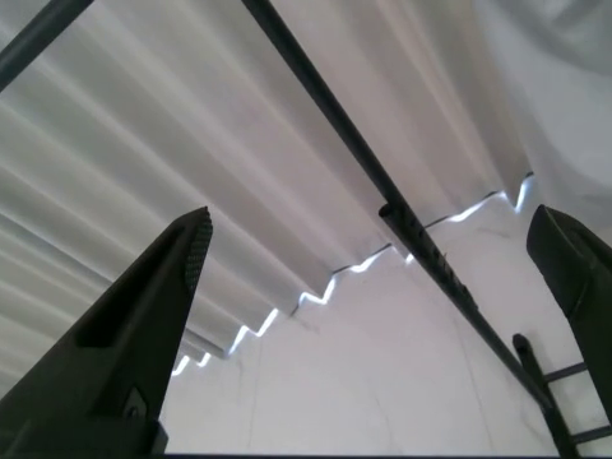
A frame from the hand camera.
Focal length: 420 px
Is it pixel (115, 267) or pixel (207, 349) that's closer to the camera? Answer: pixel (115, 267)
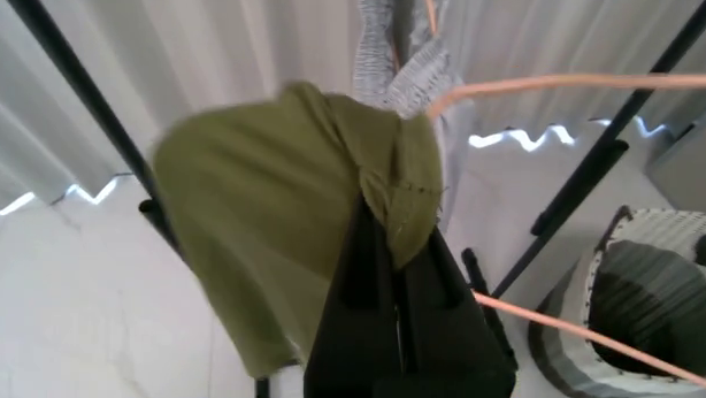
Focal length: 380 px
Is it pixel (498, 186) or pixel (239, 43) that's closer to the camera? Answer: pixel (239, 43)
